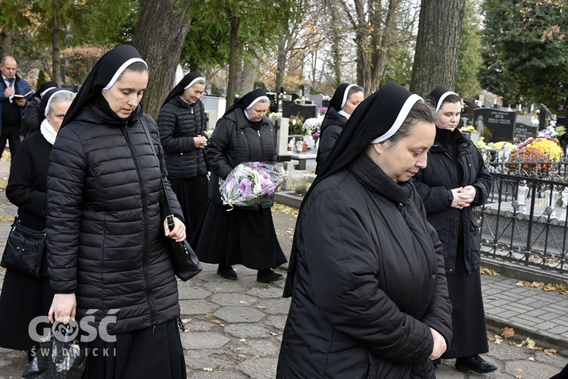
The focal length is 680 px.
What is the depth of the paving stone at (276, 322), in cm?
584.4
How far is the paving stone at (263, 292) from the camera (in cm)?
671.5
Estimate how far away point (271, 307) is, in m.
6.281
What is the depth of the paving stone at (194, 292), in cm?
659.0
